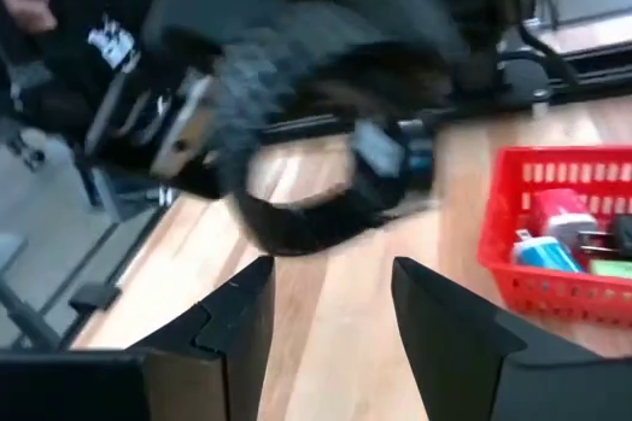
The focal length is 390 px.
1. Question for the scene: gripper goes 21 centimetres ahead in its facing direction — is the red basket at pixel (586,245) still beyond it?
no
2. need to line the fingers up with the red basket at pixel (586,245), which way, left or right? Use a full sentence.
Aligning the TCP with the red basket at pixel (586,245) requires a shift to the right.
